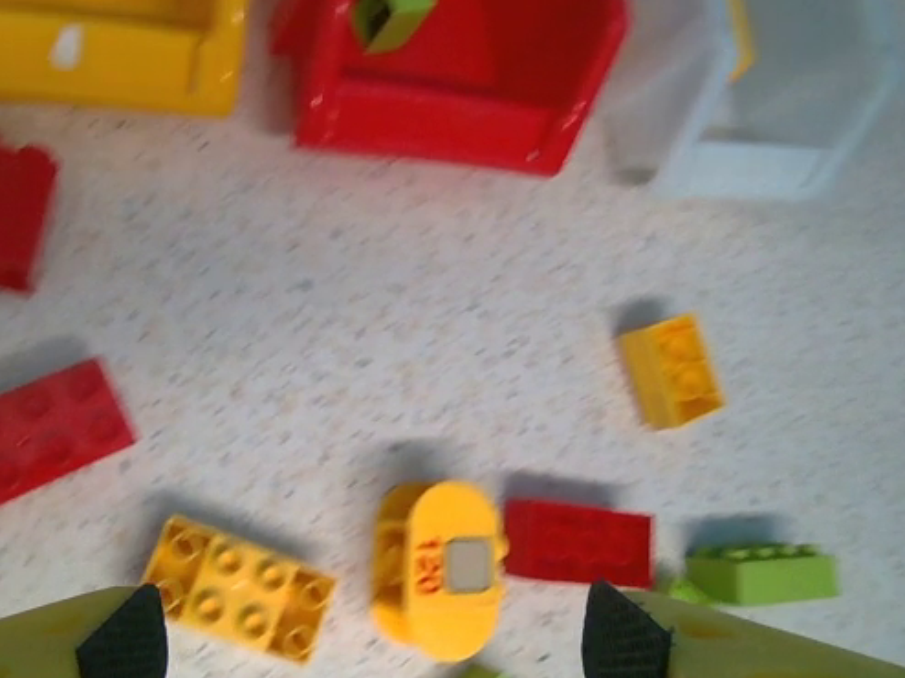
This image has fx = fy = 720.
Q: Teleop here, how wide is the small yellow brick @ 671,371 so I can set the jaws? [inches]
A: 1.6 in.
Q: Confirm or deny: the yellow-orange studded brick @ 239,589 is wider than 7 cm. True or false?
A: False.
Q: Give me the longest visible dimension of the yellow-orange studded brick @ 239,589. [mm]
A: 62 mm.
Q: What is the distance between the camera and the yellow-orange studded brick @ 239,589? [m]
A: 0.237 m.
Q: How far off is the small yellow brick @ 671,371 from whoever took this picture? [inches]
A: 12.9 in.
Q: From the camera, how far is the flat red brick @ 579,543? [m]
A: 0.292 m.
